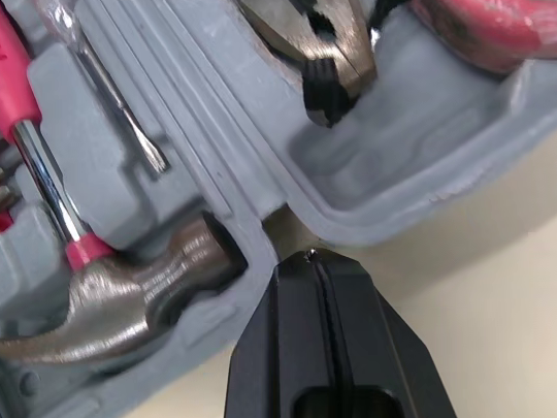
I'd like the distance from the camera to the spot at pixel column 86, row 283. It's 0.106 metres away.
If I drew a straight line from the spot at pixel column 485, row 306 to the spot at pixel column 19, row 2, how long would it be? About 0.174 metres, straight-line.
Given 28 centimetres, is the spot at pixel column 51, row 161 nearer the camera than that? yes
